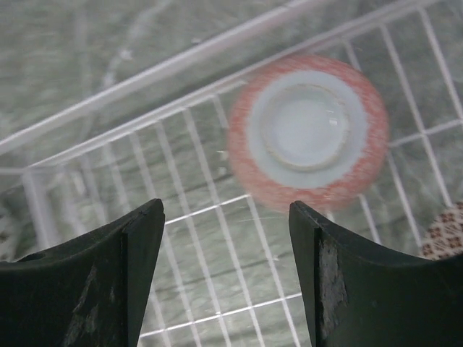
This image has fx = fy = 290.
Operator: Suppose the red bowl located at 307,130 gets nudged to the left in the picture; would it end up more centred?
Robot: Yes
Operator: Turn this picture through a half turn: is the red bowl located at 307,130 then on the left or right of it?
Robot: Left
